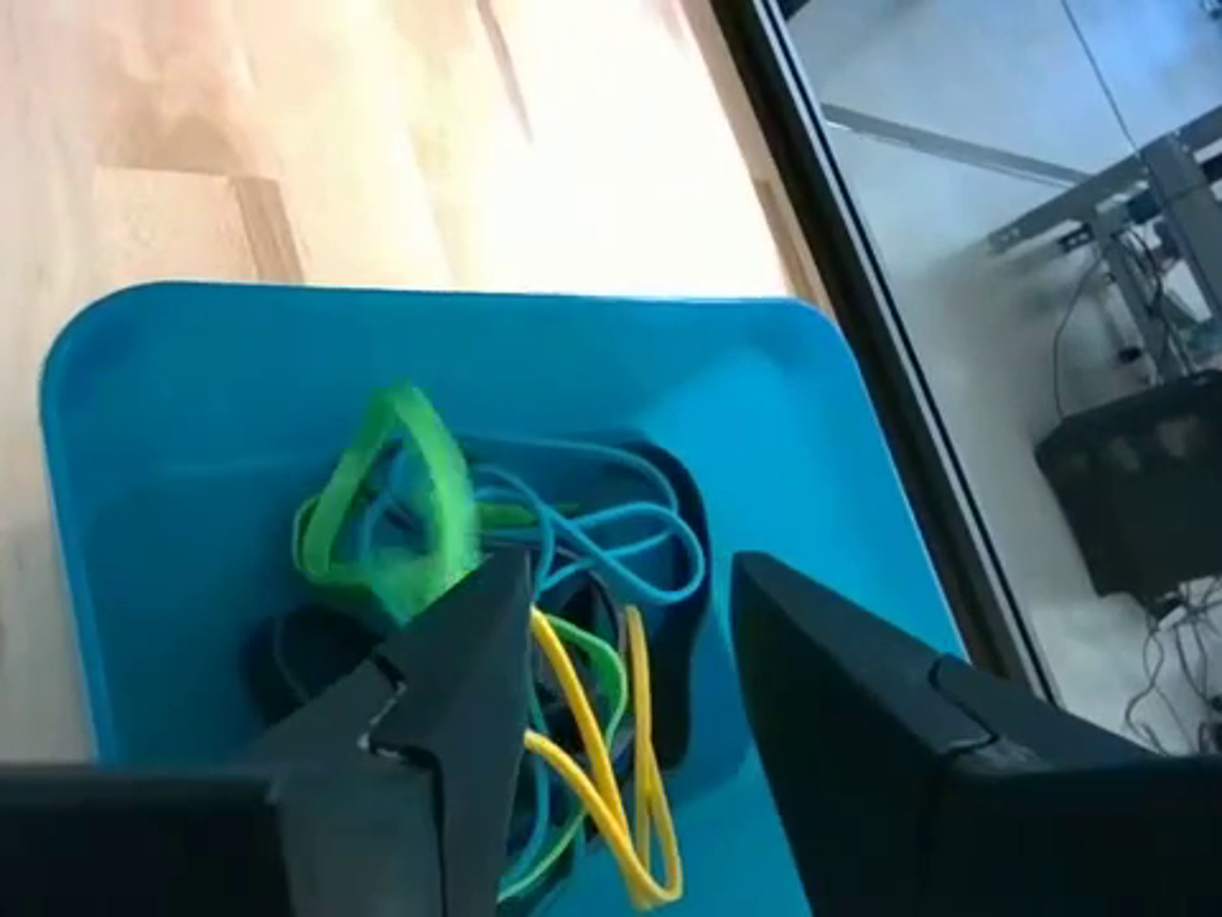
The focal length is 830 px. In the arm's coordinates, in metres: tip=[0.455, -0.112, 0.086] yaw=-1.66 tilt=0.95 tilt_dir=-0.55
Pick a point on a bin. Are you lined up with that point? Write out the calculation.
Bin: pixel (169, 459)
Where the gripper would land if lowered vertically: (382, 703)
Error right in the picture ≈ -0.054 m
Error up in the picture ≈ 0.041 m
Picture right, in the arm's axes = (cos(yaw), sin(yaw)) = (cos(-1.66), sin(-1.66)) = (-0.089, -0.996)
Picture up, in the arm's axes = (-sin(yaw), cos(yaw)) = (0.996, -0.089)
Move = error right · picture right + error up · picture up = -0.054 · (-0.089, -0.996) + 0.041 · (0.996, -0.089) = (0.046, 0.050) m
Target = tip + move = (0.455, -0.112) + (0.046, 0.050) = (0.501, -0.062) m
Distance to move = √(0.046² + 0.050²) = 0.068 m
Lined up (within 0.02 m)? 0.068 ≥ 0.02, so no
